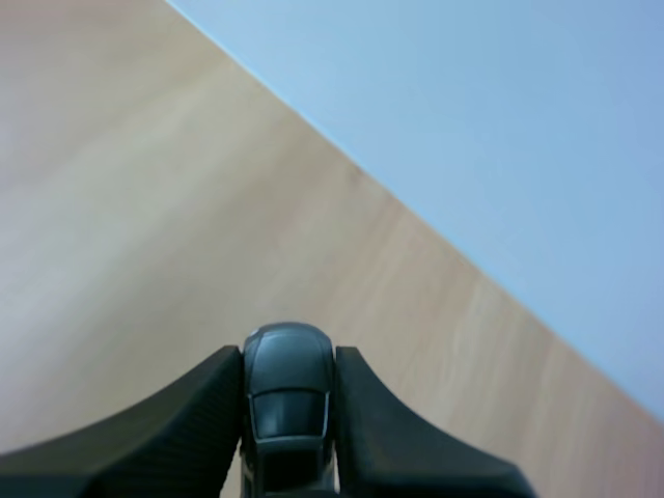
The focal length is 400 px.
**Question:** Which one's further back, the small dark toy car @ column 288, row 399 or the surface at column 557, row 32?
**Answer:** the surface at column 557, row 32

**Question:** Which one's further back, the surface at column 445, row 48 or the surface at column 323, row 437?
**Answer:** the surface at column 445, row 48

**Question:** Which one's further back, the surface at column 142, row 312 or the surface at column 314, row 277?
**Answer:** the surface at column 314, row 277

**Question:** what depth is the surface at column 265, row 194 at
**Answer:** 11.1 in

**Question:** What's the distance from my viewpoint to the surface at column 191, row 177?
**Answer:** 10.4 in

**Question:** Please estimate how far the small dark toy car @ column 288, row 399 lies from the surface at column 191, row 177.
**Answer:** 8.0 in

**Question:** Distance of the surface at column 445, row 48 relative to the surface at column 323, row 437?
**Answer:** 8.4 in

